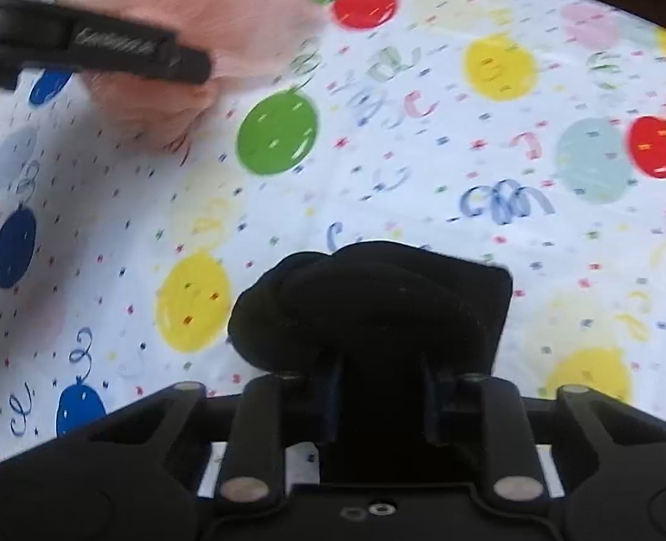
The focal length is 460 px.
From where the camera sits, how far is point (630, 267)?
0.177 metres

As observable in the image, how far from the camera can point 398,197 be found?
203mm

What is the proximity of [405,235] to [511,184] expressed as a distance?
5.4cm

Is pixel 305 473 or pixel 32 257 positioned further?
pixel 32 257

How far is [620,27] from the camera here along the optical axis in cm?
21.5

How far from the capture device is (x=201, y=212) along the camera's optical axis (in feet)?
0.707

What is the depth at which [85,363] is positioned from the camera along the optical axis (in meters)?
0.202

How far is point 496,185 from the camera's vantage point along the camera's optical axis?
198 mm

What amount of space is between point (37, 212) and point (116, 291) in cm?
8.6

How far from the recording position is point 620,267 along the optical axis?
17.8 centimetres

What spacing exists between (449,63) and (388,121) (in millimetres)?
50

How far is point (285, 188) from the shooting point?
0.698ft

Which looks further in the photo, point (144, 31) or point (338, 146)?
point (338, 146)

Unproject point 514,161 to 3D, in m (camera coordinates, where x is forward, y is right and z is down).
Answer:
(0.200, 0.084, -0.051)

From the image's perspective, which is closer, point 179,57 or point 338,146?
point 179,57

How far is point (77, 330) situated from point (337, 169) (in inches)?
5.98

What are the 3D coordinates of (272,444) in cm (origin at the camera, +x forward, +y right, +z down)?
(7.2, -1.0, 2.8)
